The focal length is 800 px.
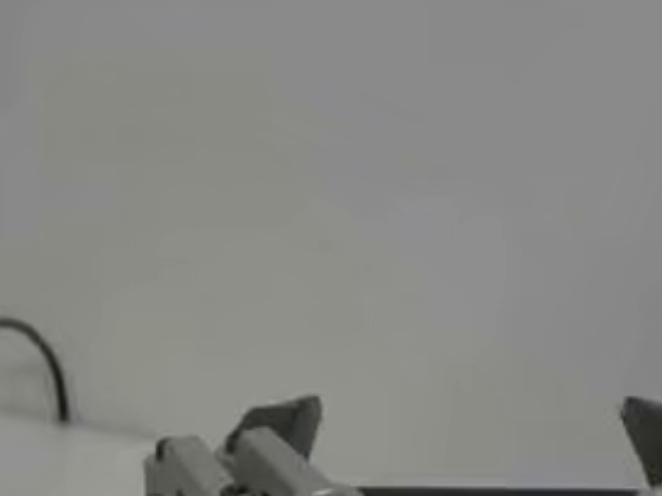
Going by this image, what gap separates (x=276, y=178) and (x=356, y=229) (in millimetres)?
68

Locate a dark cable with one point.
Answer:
(6, 322)

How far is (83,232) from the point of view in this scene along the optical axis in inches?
24.57

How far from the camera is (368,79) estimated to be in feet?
1.759

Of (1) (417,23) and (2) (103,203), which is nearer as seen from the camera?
(1) (417,23)

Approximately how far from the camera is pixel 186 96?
58.0cm

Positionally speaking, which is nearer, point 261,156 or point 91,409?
point 261,156

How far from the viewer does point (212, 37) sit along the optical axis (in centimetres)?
56.7

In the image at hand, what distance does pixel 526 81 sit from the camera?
1.651 ft

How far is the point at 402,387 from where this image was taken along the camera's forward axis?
566 millimetres

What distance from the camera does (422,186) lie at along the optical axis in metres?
0.537

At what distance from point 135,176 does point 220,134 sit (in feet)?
0.245

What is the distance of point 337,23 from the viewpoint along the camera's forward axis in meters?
0.537

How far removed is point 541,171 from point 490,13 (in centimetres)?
10.8

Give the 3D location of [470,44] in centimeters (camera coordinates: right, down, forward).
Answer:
(9.2, -13.3, 51.1)

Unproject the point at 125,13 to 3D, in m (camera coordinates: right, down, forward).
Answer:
(-0.144, -0.167, 0.585)

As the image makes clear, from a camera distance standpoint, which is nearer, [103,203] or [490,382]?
[490,382]

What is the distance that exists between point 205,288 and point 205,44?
0.174m
